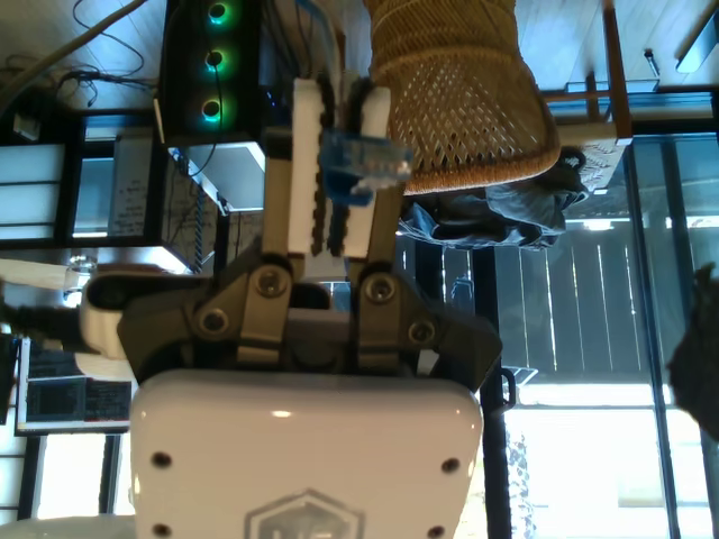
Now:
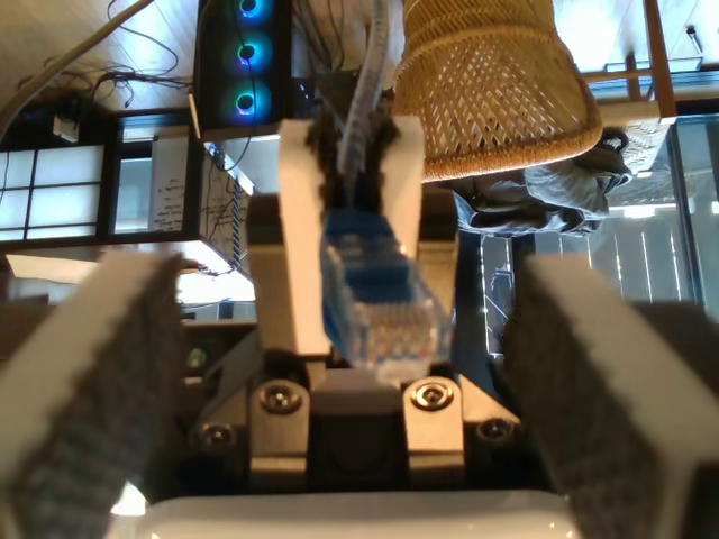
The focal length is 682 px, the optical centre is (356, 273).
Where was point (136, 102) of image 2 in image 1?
[99, 102]
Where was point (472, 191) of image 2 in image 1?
[435, 204]
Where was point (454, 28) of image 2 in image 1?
[420, 46]
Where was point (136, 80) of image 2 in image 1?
[100, 80]
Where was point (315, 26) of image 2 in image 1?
[283, 34]
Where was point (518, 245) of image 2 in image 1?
[479, 259]
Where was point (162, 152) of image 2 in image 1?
[124, 152]
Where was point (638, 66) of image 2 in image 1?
[598, 87]
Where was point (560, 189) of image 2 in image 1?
[519, 205]
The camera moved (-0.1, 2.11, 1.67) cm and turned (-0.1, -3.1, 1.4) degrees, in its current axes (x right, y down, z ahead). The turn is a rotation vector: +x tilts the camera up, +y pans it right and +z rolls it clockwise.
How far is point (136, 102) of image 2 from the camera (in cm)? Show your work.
Match in image 1: (99, 102)
Lens distortion: small
Without the rotation = (99, 102) rotated by (0.1, 3.1, -1.4) degrees = (136, 110)
Disparity in y = 110 - 102 = 8 px, too small to triangulate
Depth ≈ 240.8 cm
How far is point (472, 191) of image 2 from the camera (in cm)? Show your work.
Match in image 1: (435, 204)
Lens distortion: small
Without the rotation = (435, 204) rotated by (0.1, 3.1, -1.4) degrees = (471, 200)
Disparity in y = 200 - 191 = 9 px, too small to triangulate
Depth ≈ 191.4 cm
